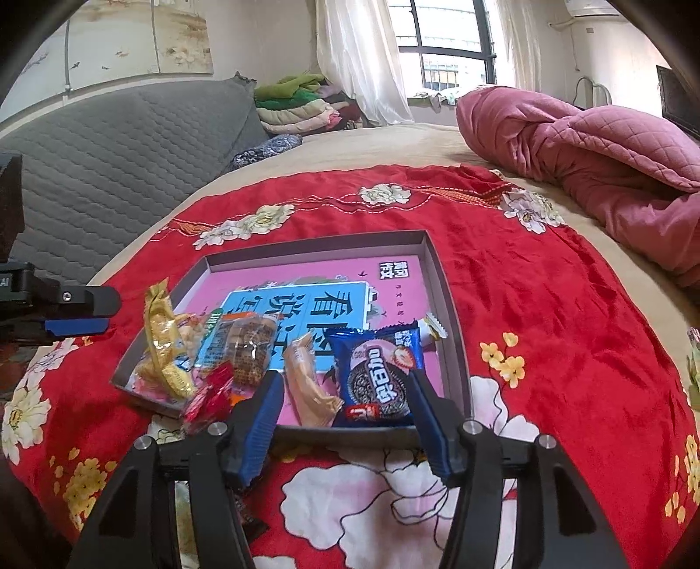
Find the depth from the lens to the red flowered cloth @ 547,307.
21.1 cm

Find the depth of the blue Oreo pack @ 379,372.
15.7 cm

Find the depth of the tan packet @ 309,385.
15.7 cm

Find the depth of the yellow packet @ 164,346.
17.6 cm

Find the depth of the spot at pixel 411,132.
111.4 cm

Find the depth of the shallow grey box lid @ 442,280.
22.4 cm

